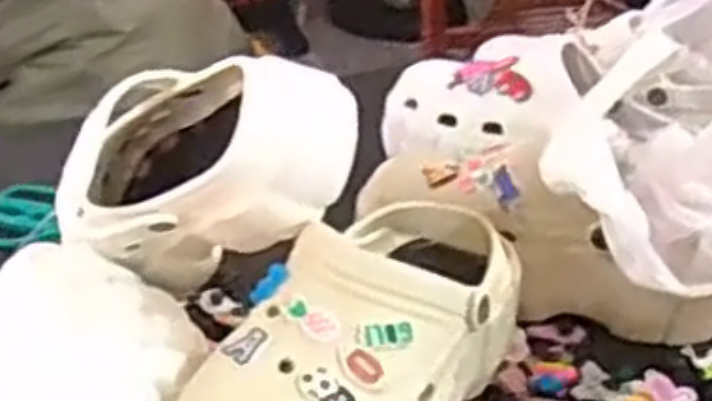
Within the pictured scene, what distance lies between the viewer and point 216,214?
649 millimetres

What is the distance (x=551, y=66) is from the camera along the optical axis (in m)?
0.880

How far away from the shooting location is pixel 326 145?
0.642 meters

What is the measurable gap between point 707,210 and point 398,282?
20.5 centimetres

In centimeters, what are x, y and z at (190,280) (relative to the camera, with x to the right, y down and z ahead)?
(-10.3, 5.0, 72.6)

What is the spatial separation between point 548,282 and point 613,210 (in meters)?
0.106

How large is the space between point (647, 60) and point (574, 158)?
0.216 meters

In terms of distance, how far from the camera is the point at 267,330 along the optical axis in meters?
0.596

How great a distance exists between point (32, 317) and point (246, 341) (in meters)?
0.116

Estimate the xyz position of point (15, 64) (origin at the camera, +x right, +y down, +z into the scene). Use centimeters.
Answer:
(-75.5, -30.2, 258.1)

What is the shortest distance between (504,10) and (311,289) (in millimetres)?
1520

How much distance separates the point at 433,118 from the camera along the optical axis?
35.46 inches

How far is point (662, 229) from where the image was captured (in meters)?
0.719

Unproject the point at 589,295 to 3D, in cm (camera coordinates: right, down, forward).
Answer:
(15.0, 6.2, 77.8)

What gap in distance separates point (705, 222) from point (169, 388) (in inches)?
12.99

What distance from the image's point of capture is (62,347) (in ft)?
1.923

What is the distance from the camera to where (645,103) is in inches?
35.44

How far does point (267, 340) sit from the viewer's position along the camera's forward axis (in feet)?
1.944
